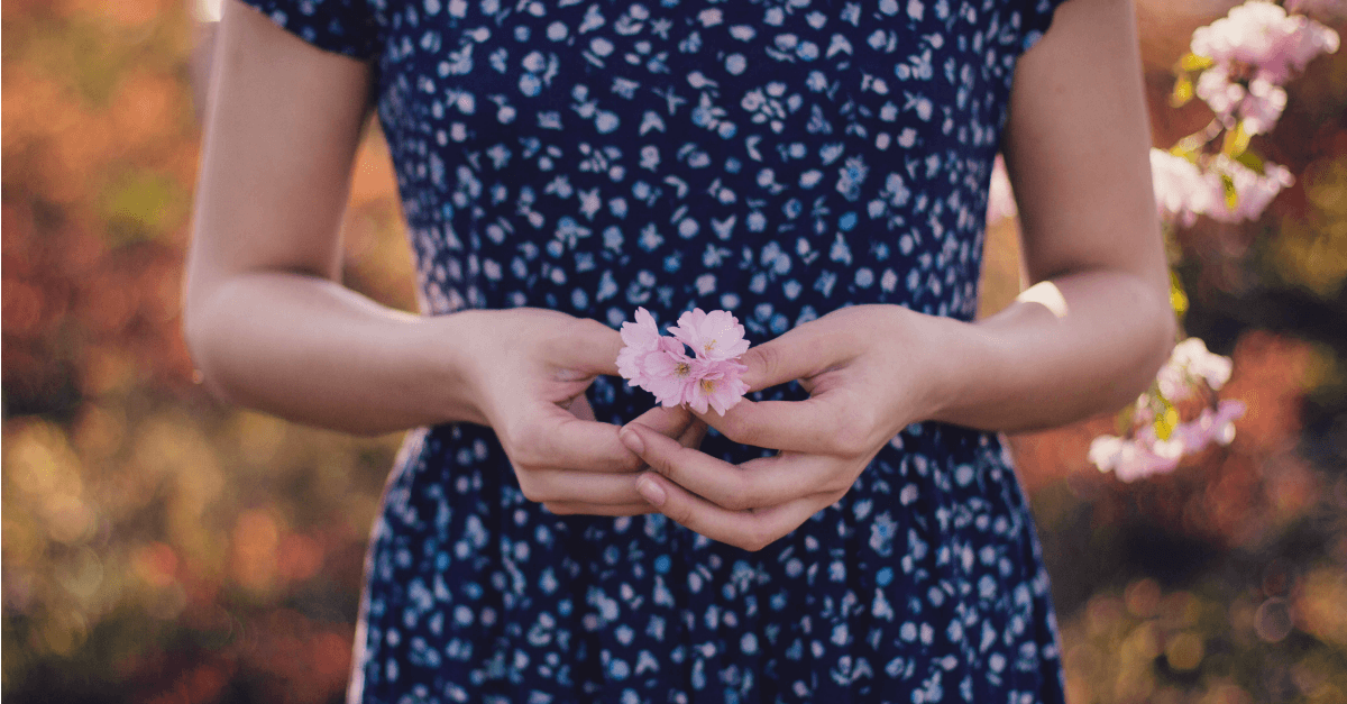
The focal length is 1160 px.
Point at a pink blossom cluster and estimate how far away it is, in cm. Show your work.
Position in the image: (1167, 449)
Edge pixels: (1096, 465), (1244, 414)
Span in pixels = √((1244 − 1096)² + (465 − 414)²) = 157 px
True span ≈ 8.0 cm
Depth = focal length × true span ÷ span in pixels = 1160 × 8.0 ÷ 157 = 59.1 cm
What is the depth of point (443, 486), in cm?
48.3
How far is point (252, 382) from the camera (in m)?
0.480
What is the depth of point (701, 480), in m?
0.379
